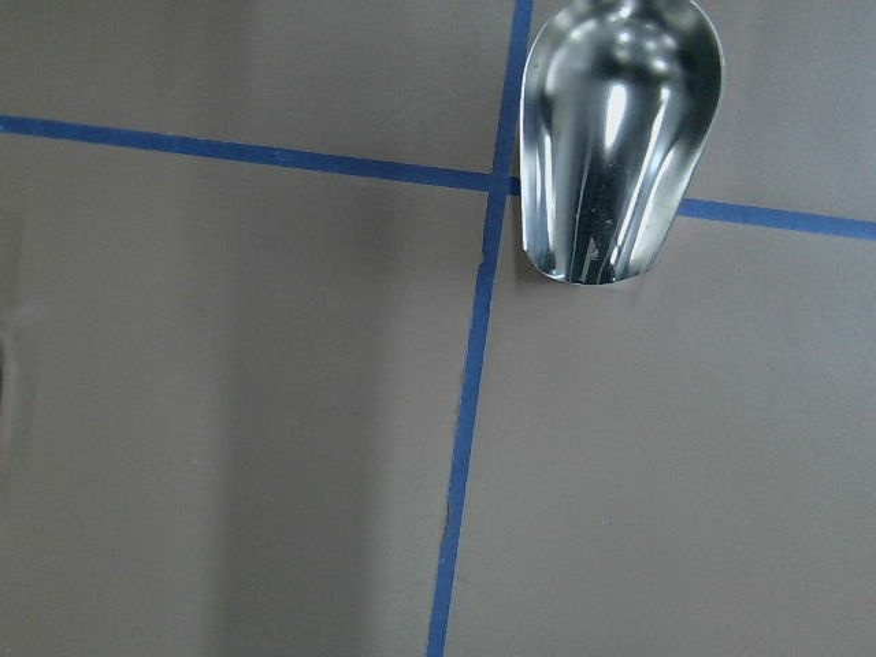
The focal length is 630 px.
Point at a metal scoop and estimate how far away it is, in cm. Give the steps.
Pixel: (624, 74)
Opposite edges: (522, 142), (704, 142)
Apparent span = 704 - 522 = 182 px
Physical span ≈ 9.0 cm
Depth = focal length · physical span / apparent span = 630 · 9.0 / 182 = 31.2 cm
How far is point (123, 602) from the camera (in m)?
0.369
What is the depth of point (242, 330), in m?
0.362
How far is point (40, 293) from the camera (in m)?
0.365
